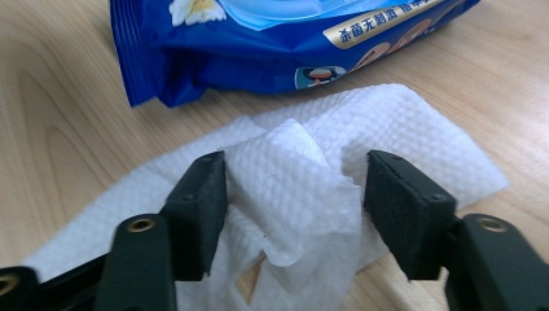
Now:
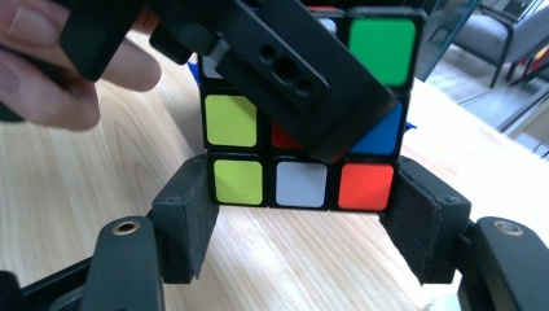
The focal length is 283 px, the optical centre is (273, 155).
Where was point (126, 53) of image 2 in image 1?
out of view
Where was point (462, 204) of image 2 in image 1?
on the gripper
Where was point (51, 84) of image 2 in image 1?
out of view
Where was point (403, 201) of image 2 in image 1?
on the gripper
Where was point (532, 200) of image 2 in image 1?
out of view
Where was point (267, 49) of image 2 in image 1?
moved
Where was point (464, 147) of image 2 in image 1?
out of view
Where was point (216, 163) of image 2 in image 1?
moved
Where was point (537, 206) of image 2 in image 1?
out of view
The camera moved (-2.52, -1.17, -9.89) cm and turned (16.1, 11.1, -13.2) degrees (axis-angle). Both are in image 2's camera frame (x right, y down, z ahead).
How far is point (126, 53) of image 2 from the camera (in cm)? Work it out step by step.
Match in image 1: out of view, so can't triangulate
Estimated depth ~ 11.1 cm
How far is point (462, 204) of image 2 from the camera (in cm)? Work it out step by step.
Match in image 1: it moves with the camera, so can't triangulate
Estimated depth ~ 6.6 cm
